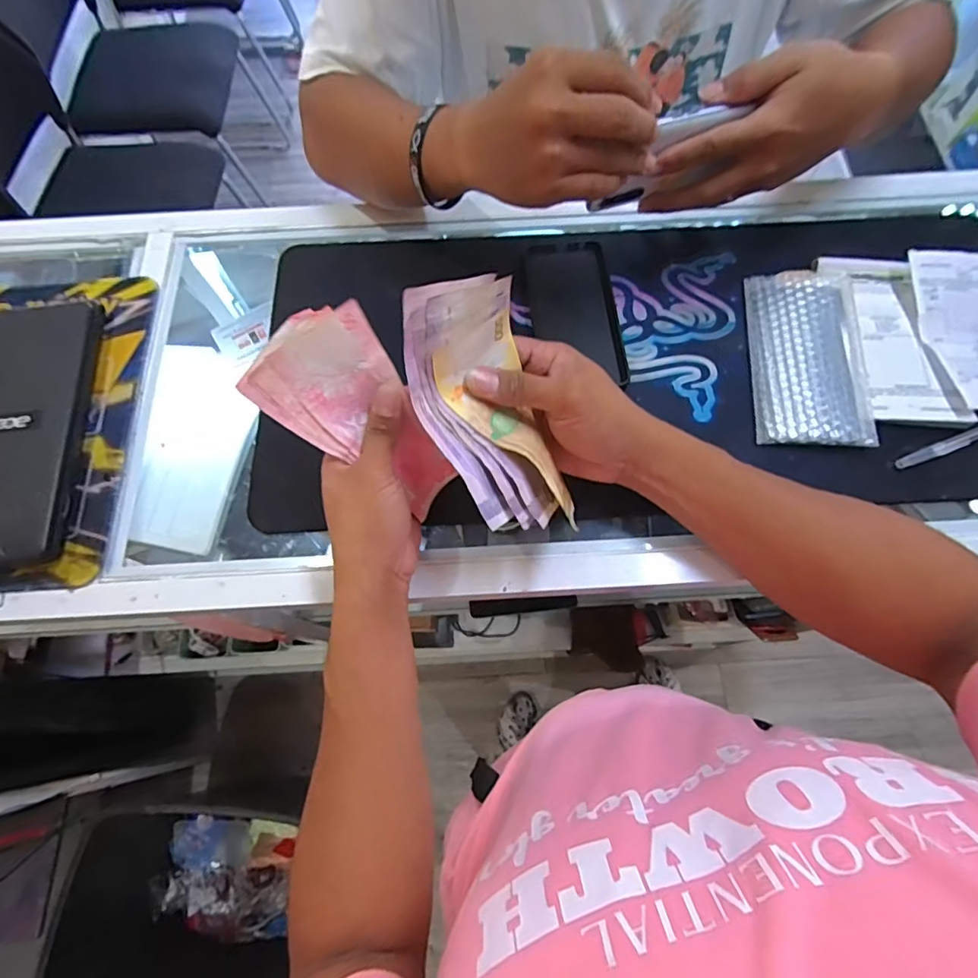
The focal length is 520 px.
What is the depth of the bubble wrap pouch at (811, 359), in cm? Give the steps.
Edges: (802, 271), (818, 445)
Actual size ≈ 15.2 cm
Apparent size = sqrt((818 - 802)^2 + (445 - 271)^2) = 175 px
Depth = focal length * actual size / apparent size = 520 * 15.2 / 175 = 45.2 cm
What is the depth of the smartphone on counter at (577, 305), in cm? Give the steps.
Edges: (591, 241), (622, 387)
Actual size ≈ 13.6 cm
Apparent size = sqrt((622 - 591)^2 + (387 - 241)^2) = 149 px
Depth = focal length * actual size / apparent size = 520 * 13.6 / 149 = 47.5 cm
